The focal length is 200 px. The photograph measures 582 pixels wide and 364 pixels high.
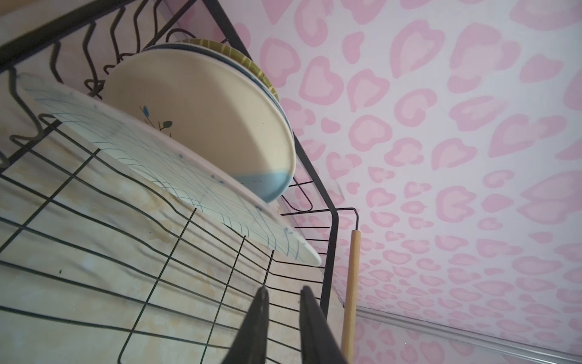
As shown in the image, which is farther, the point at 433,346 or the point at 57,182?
the point at 433,346

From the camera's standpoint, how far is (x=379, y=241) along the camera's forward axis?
22.00 inches

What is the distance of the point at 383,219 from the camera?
0.499 metres

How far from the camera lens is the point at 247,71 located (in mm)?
173

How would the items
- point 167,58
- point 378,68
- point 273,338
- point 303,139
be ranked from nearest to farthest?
point 167,58 < point 378,68 < point 303,139 < point 273,338

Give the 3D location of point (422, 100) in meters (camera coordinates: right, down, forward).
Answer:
(0.212, -0.115, 0.308)

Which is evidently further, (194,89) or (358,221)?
(358,221)

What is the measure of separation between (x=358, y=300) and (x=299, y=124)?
782mm

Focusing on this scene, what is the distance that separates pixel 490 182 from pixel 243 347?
1.579 feet

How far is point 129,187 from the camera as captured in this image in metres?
0.259

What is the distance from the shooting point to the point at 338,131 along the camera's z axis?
38.5 cm

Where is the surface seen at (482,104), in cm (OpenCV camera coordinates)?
(28.3, -10.2, 28.8)

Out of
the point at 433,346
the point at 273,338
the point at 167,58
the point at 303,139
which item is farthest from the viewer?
the point at 433,346

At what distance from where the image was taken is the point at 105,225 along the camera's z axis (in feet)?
0.744

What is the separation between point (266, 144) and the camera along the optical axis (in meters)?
0.218

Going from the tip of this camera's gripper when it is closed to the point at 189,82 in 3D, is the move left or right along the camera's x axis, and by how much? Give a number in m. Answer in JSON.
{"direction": "left", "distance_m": 0.079}

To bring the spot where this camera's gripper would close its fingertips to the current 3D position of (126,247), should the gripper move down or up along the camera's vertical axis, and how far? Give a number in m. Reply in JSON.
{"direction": "down", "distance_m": 0.025}

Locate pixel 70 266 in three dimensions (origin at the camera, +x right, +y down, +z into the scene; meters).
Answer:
(-0.220, 0.082, 0.210)

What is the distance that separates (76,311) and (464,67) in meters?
0.529

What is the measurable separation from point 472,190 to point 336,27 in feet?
1.187

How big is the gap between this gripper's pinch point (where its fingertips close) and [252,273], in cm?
36.5

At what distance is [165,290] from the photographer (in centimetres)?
28.4

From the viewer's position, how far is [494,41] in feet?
0.800

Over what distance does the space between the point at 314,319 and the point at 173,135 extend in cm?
20.7

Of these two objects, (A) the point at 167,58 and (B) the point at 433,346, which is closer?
(A) the point at 167,58

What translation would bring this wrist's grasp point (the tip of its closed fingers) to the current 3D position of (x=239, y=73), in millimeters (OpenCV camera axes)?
(-35, -135, 76)

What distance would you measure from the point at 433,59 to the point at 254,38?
0.855 feet
